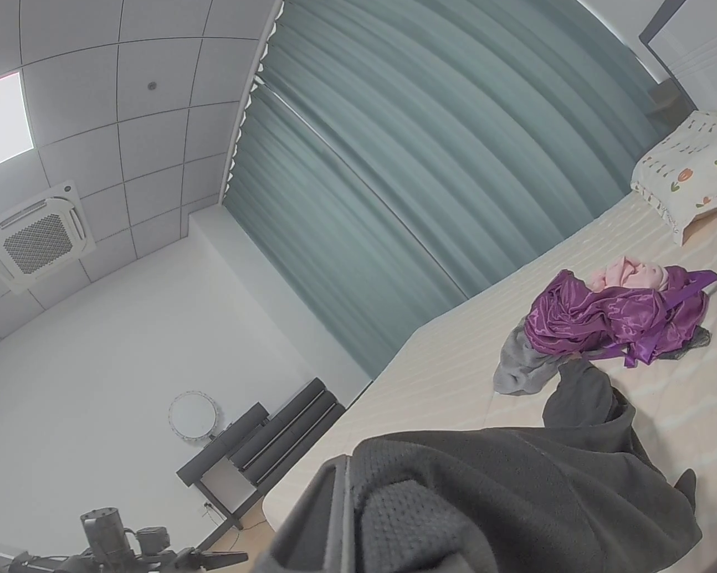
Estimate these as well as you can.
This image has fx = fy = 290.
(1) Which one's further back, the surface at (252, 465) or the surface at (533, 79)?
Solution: The more distant is the surface at (252, 465).
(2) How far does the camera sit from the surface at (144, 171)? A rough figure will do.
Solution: It's roughly 7 ft from the lens.
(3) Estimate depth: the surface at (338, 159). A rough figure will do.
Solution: The surface at (338, 159) sits about 7 ft away.
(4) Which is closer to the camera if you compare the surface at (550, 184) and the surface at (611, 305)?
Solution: That's the surface at (611, 305).
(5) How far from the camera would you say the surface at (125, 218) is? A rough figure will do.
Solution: Estimated at 7 ft.
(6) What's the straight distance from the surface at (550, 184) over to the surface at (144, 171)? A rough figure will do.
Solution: About 10 ft, straight-line.
